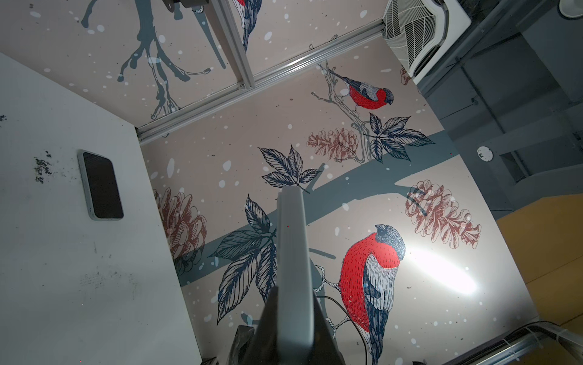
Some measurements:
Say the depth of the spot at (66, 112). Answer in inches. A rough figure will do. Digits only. 18
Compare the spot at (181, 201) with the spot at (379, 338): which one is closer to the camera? spot at (379, 338)
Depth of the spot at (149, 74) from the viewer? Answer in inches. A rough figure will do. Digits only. 22
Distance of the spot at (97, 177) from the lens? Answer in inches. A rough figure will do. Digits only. 18
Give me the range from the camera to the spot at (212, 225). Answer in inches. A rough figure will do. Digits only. 27
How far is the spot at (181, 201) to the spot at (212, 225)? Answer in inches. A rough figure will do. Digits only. 5
